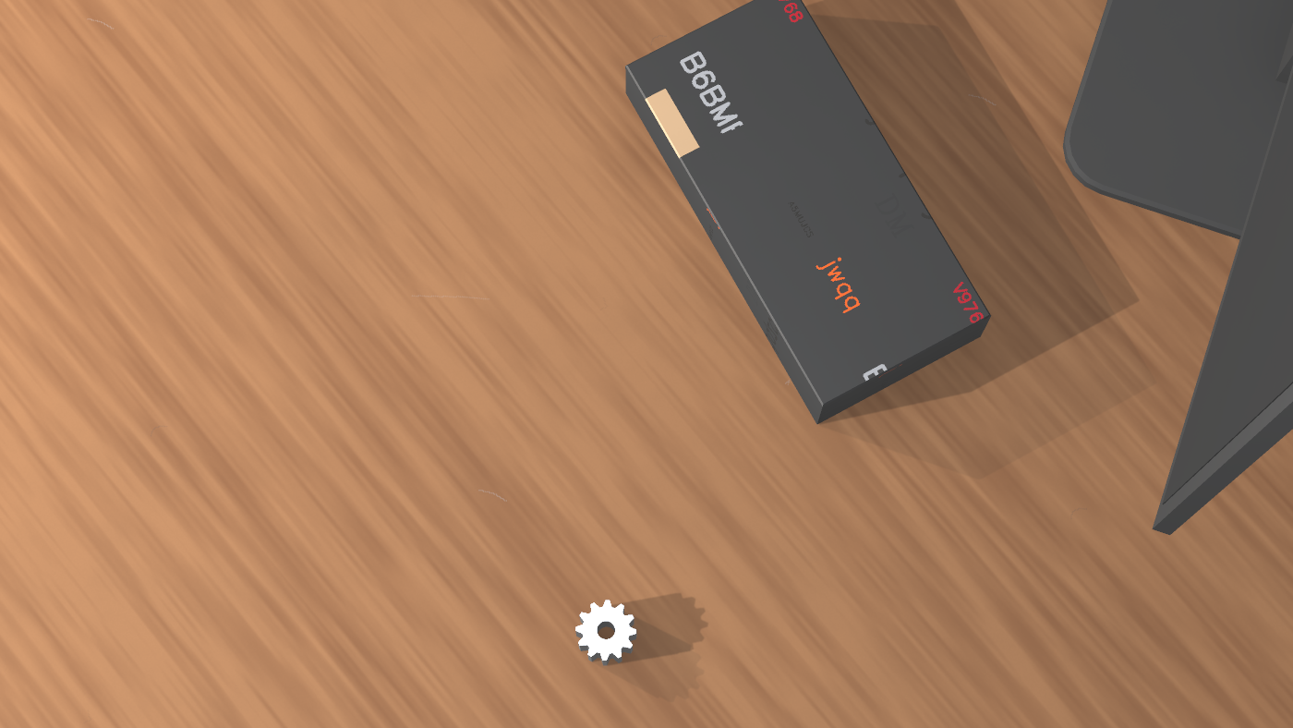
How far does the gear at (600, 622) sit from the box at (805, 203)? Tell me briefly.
Somewhere around 22.1 centimetres.
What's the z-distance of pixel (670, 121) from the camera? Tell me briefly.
About 120.4 centimetres.
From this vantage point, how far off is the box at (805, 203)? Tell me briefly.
The depth is 119.4 centimetres.
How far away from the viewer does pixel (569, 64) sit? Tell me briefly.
125.4 centimetres from the camera.
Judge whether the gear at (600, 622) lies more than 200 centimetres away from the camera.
No
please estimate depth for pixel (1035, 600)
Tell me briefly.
118.8 centimetres from the camera.
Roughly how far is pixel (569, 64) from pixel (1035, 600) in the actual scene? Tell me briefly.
It's about 35.1 centimetres.
